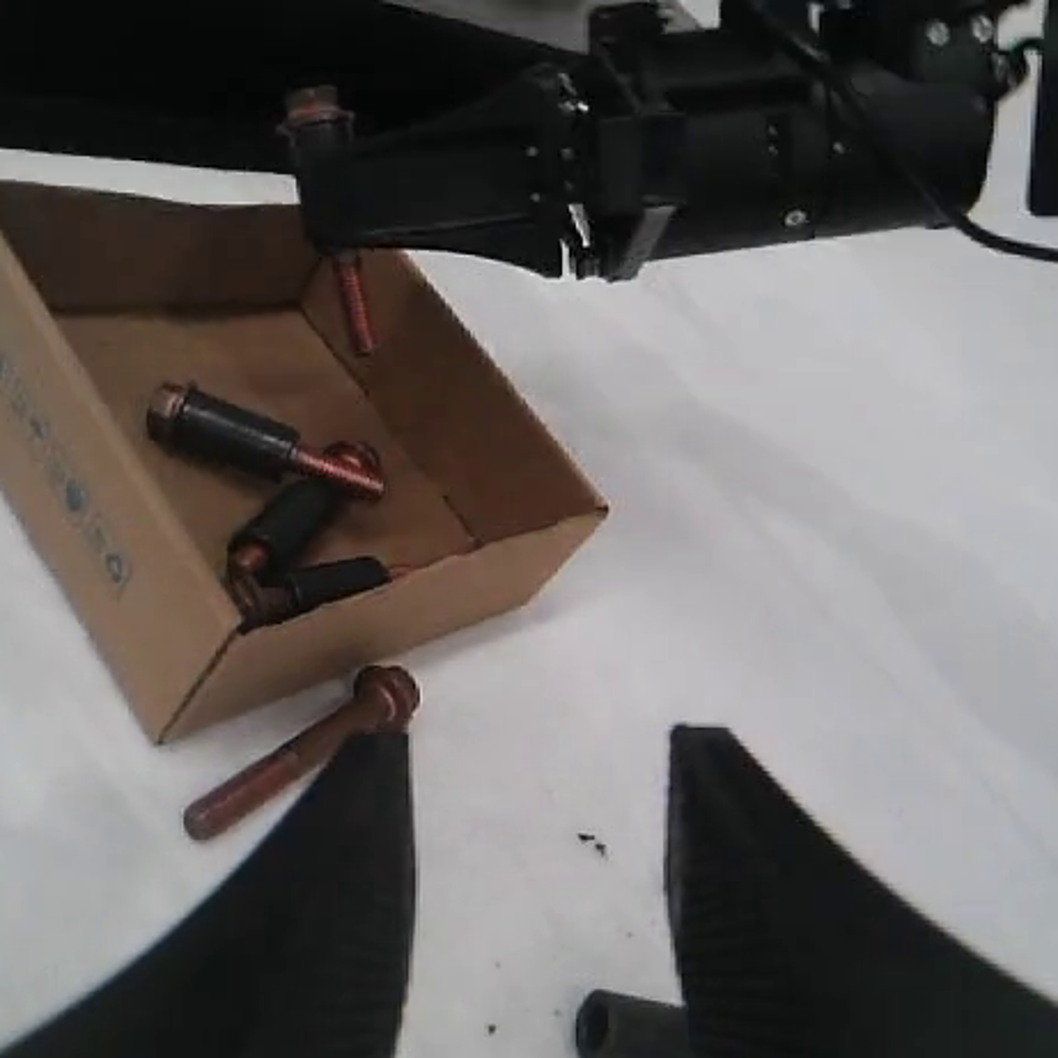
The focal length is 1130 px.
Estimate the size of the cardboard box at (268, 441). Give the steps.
Actual size ≈ 15.6 cm
Edge pixels: (121, 195), (395, 652)
Apparent size = √((395 − 121)² + (652 − 195)²) = 533 px
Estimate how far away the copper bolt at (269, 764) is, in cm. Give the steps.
Actual size ≈ 7.2 cm
Edge pixels: (184, 814), (415, 680)
Apparent size = √((415 − 184)² + (814 − 680)²) = 267 px
Distance from the camera = focal length × actual size ÷ apparent size = 1130 × 7.2 ÷ 267 = 30.5 cm
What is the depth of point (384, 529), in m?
0.37
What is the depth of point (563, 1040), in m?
0.28
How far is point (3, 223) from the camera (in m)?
0.31
